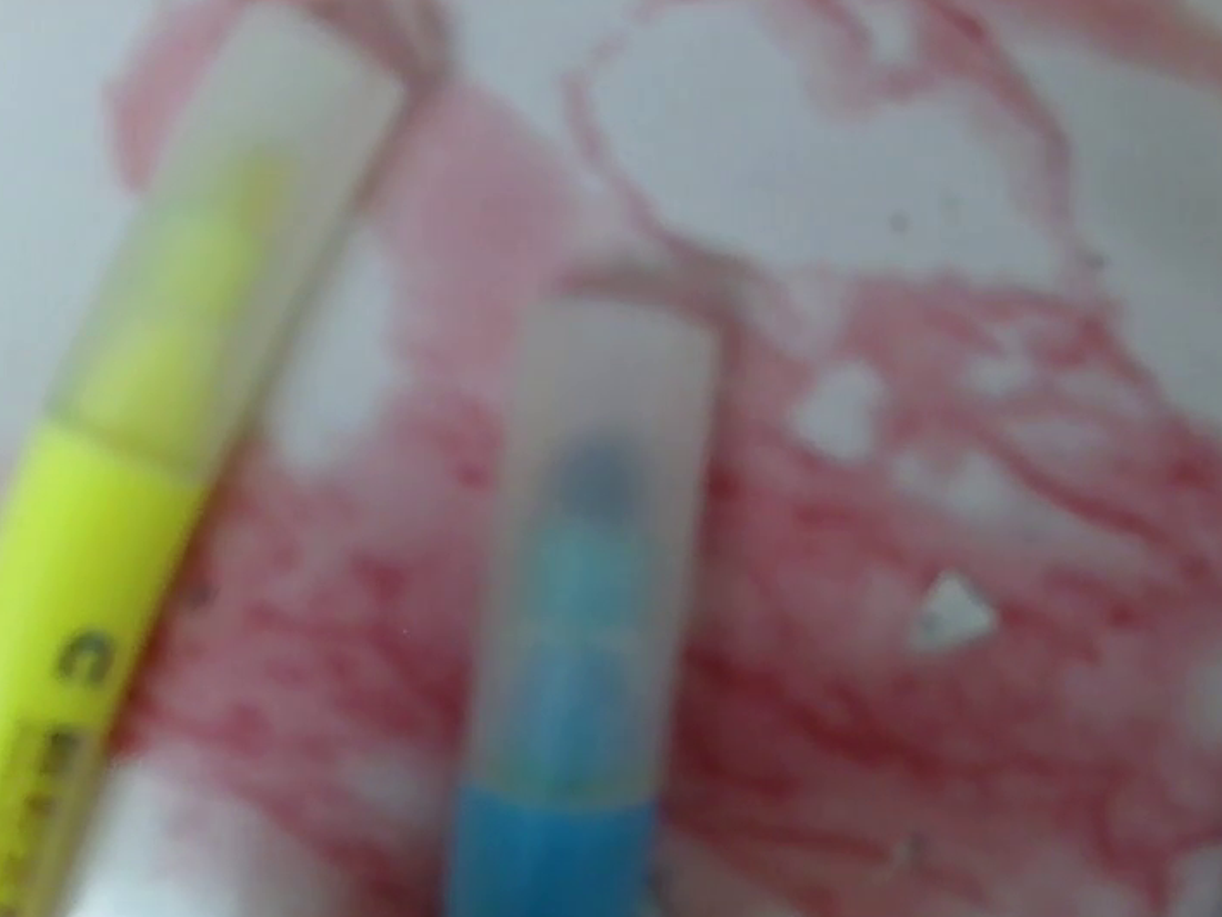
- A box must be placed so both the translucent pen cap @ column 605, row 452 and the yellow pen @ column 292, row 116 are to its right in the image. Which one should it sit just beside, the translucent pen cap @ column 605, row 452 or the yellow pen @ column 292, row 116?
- The yellow pen
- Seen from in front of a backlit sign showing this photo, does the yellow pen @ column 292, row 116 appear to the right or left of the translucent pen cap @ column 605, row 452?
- Left
